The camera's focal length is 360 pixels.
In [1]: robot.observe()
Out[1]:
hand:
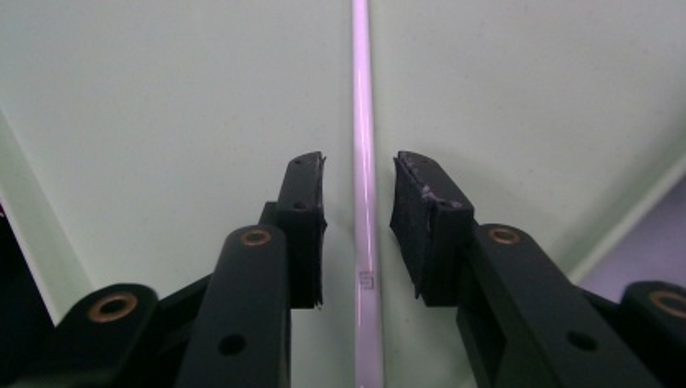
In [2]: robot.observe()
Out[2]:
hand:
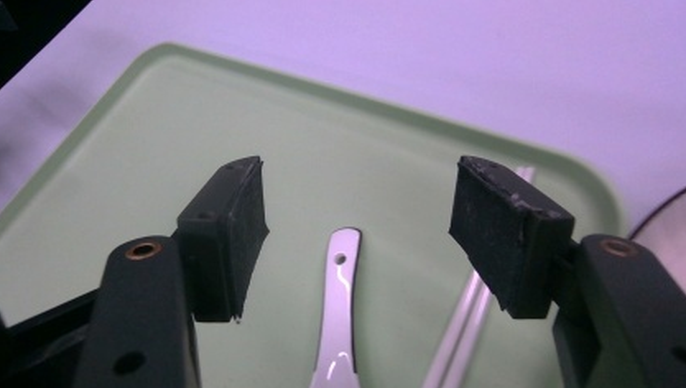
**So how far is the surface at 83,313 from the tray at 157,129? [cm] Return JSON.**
{"estimate_cm": 25.2}

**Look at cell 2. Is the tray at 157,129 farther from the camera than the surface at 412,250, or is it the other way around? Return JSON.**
{"estimate": "tray at 157,129"}

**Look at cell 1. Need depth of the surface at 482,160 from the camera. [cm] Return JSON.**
{"estimate_cm": 10.8}

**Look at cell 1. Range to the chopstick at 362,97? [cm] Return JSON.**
{"estimate_cm": 12.6}

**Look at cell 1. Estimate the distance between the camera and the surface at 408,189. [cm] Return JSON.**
{"estimate_cm": 8.7}

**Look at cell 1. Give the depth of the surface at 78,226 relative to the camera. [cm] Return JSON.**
{"estimate_cm": 15.5}

